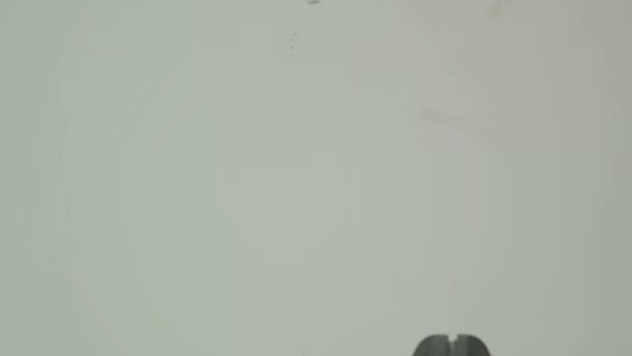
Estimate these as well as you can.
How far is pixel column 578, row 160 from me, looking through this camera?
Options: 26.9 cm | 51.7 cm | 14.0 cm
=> 51.7 cm
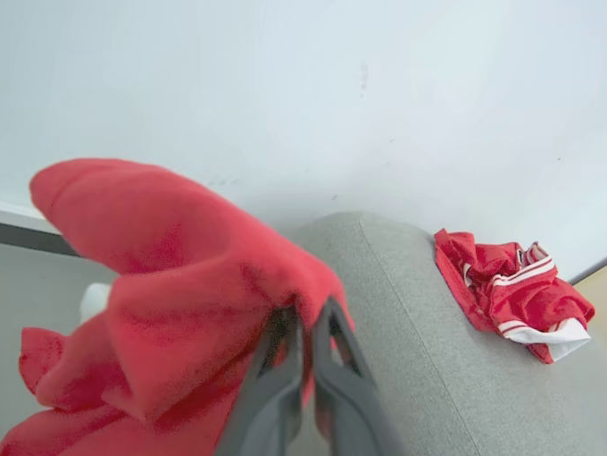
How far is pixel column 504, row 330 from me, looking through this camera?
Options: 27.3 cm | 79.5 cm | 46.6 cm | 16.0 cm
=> 46.6 cm
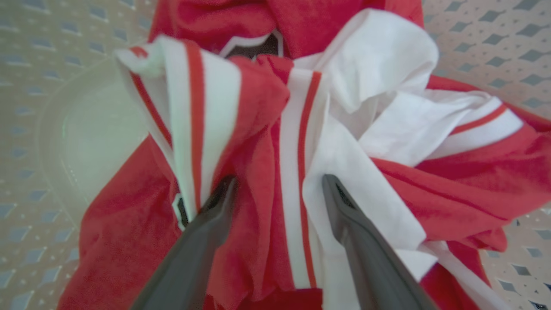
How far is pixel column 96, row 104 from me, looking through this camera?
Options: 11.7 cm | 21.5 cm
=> 11.7 cm
